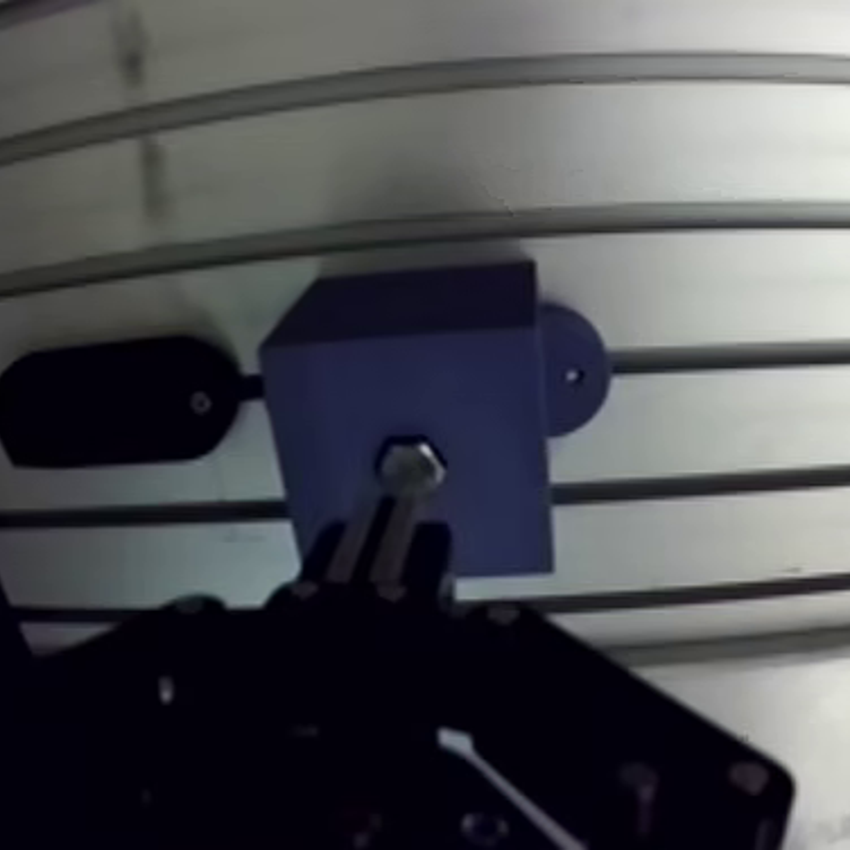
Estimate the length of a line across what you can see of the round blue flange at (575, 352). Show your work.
True size ≈ 3.9 cm
Edge pixels: (573, 311), (580, 426)
Size in pixels = √((580 − 573)² + (426 − 311)²) = 115 px
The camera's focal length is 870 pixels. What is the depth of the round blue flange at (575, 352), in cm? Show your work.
Distance = focal length × true size ÷ size in pixels = 870 × 3.9 ÷ 115 = 29.5 cm
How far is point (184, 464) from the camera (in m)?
0.31
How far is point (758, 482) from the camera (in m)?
0.32
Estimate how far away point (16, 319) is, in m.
0.28
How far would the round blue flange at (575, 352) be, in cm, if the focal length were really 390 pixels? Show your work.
Distance = focal length × true size ÷ size in pixels = 390 × 3.9 ÷ 115 = 13.2 cm
